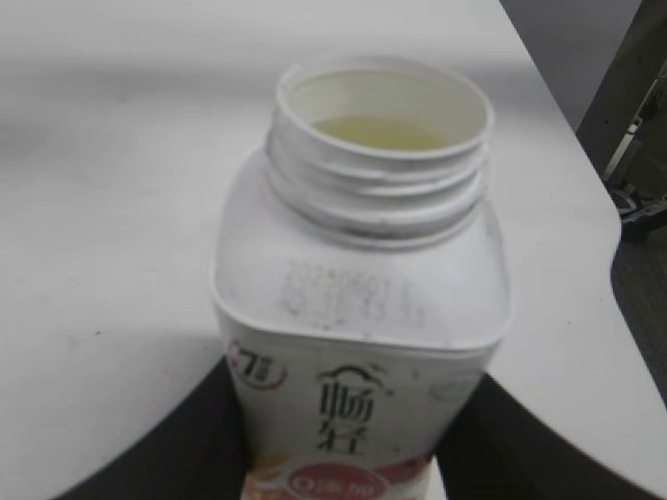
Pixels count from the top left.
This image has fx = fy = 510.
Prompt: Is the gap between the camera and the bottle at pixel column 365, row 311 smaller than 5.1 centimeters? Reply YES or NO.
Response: NO

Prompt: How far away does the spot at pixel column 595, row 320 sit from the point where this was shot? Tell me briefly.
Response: The camera is 20.0 centimeters from the spot at pixel column 595, row 320.

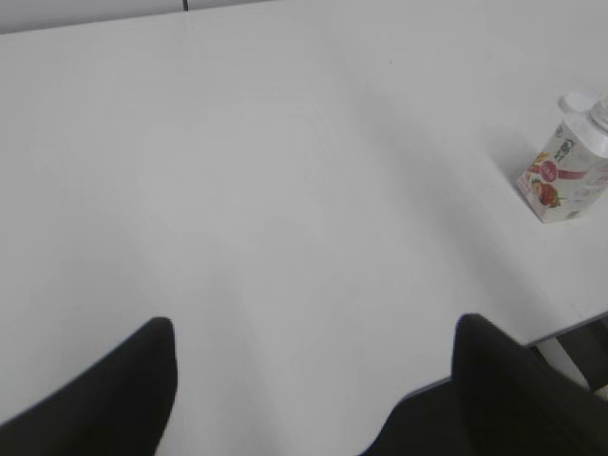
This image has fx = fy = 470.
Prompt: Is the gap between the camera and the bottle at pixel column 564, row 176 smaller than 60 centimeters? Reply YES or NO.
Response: YES

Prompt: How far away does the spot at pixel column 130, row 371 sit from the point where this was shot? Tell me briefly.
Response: The camera is 9.3 centimeters from the spot at pixel column 130, row 371.

